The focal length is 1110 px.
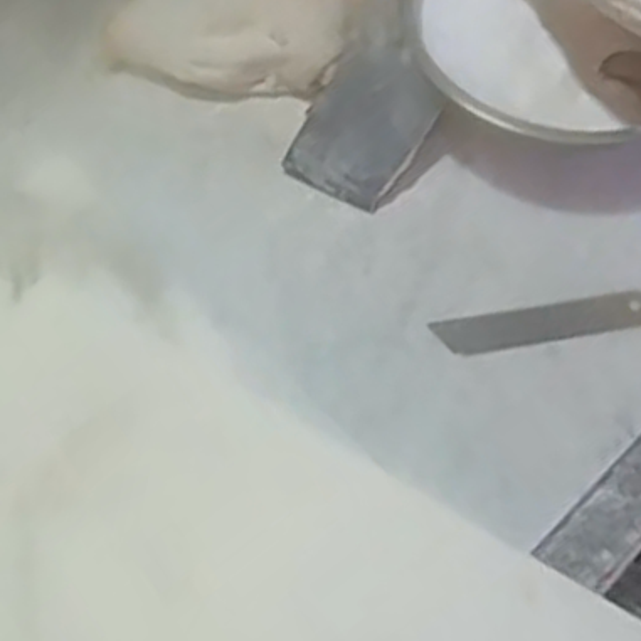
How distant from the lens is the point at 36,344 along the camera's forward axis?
1.482ft

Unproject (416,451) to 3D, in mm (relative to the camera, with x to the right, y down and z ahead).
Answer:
(39, 52, 461)

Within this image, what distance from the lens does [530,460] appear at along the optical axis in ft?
1.511

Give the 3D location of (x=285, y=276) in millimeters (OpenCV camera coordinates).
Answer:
(-16, -20, 495)

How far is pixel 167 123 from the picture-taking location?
533 millimetres

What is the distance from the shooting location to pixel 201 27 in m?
0.535

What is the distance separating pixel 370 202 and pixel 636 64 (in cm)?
14.4

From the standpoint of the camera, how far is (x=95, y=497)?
1.364 feet

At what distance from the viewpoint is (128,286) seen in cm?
46.5

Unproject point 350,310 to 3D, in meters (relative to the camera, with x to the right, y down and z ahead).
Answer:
(0.013, -0.005, 0.491)

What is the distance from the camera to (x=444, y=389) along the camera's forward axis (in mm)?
475

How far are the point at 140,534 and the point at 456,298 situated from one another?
175mm

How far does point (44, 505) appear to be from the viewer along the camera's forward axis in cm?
41.5

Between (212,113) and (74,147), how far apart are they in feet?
0.229

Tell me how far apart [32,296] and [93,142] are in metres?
0.094

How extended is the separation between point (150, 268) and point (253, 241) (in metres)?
0.050

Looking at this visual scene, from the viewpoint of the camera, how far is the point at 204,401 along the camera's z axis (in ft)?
1.424

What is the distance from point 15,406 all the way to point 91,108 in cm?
16.7
